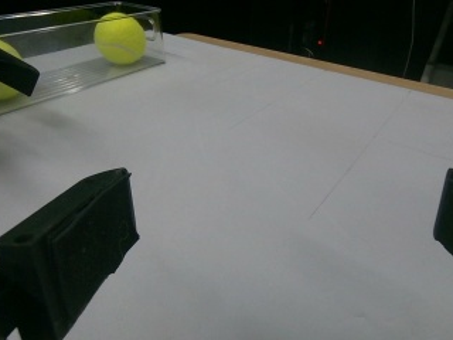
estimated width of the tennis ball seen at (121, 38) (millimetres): 64
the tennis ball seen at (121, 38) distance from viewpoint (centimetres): 38.2
